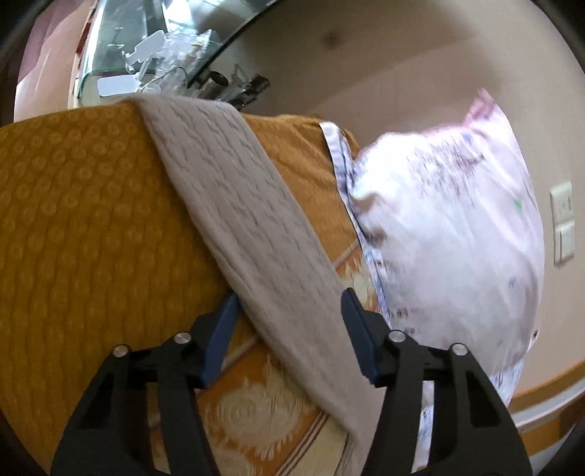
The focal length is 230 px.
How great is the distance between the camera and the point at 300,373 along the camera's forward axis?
5.06 inches

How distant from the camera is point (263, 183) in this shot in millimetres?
147

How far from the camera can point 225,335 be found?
0.091m

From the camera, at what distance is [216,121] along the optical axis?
0.128 meters

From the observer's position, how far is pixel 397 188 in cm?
27.5

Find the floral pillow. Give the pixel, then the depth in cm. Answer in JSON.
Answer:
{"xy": [450, 220], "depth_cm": 24.5}

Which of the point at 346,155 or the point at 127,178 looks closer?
the point at 127,178

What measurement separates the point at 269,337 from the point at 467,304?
305 millimetres

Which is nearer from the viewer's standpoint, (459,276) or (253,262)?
(253,262)

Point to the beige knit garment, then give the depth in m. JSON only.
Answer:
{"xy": [252, 205], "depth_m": 0.133}

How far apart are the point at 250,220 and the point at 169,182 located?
0.051 meters

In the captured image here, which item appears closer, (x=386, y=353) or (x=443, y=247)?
(x=386, y=353)

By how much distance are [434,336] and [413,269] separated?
132mm

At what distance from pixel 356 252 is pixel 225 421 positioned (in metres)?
0.244

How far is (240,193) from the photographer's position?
0.128 meters

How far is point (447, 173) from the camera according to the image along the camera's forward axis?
0.827ft

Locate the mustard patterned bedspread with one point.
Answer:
(84, 205)

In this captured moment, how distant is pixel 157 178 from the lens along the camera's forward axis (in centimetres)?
9.7

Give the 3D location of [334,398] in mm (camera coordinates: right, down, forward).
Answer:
(35, 129, 146)

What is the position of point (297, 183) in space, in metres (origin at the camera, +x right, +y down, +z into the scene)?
(0.006, -0.053, 0.210)
